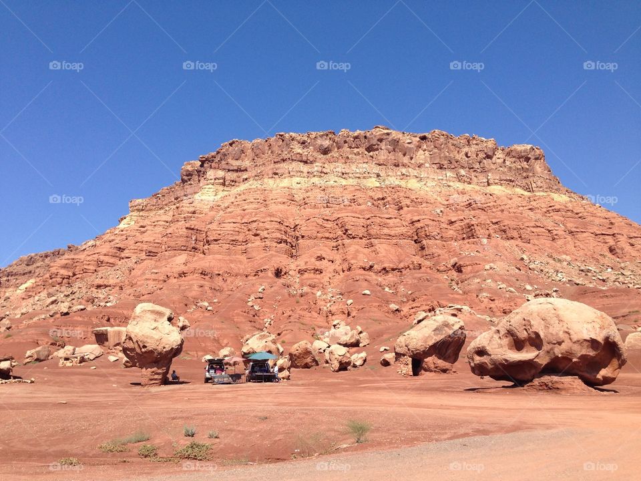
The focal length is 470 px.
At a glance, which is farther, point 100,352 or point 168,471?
point 100,352

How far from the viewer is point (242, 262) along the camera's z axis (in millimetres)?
72062

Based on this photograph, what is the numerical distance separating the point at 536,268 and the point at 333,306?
29776 millimetres

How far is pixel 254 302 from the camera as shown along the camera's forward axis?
61.8 meters

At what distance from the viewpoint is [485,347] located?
2000cm

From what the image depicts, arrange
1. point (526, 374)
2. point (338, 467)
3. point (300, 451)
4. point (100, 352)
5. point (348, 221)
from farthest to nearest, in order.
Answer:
point (348, 221) → point (100, 352) → point (526, 374) → point (300, 451) → point (338, 467)

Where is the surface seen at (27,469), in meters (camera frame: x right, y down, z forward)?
(-6.01, 4.69, 9.65)

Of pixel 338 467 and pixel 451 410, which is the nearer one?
pixel 338 467

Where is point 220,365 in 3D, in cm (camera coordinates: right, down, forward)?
(-693, 865, 3275)

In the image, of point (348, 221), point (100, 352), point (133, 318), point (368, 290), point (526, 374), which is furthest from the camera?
point (348, 221)

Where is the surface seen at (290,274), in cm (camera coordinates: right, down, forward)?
(-443, 492, 6881)

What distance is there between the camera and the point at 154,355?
26.1 meters

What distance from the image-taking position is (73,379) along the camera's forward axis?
2881 centimetres

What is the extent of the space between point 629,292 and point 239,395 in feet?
160

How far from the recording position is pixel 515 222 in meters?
76.9

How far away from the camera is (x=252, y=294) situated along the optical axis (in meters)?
63.4

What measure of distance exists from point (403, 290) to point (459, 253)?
1284 cm

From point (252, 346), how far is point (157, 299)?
25.3 m

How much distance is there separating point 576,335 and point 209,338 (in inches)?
1673

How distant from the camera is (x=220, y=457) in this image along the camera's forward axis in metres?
11.0

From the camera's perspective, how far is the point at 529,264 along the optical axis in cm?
6756

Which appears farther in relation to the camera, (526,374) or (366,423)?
(526,374)

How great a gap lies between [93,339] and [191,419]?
4272 cm
